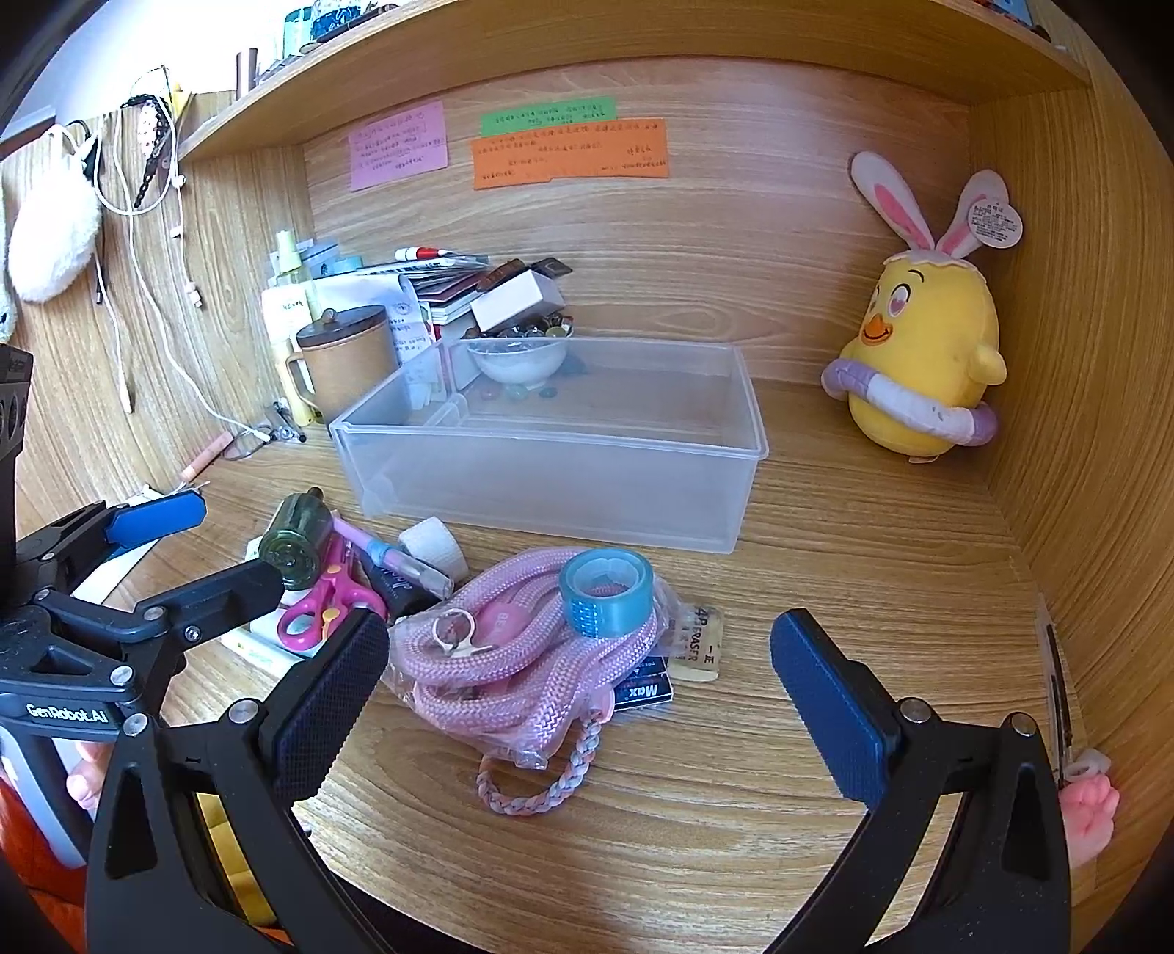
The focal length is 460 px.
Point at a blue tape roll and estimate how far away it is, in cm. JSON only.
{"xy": [607, 591], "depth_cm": 18.6}
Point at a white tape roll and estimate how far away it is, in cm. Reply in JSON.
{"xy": [437, 544], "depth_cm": 22.9}
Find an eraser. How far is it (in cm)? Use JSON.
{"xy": [701, 643], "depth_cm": 19.5}
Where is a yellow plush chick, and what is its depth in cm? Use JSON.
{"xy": [921, 353], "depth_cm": 24.8}
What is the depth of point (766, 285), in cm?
39.2
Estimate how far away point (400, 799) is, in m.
0.147
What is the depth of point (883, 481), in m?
0.297
